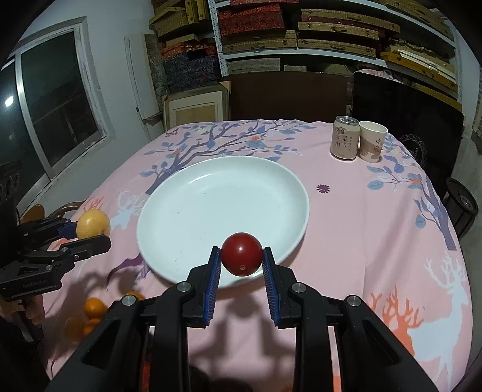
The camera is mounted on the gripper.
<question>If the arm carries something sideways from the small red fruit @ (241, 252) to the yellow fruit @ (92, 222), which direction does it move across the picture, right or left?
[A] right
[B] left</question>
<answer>[B]</answer>
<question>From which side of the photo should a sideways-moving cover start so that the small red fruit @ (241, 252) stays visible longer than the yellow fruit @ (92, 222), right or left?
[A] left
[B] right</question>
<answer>[A]</answer>
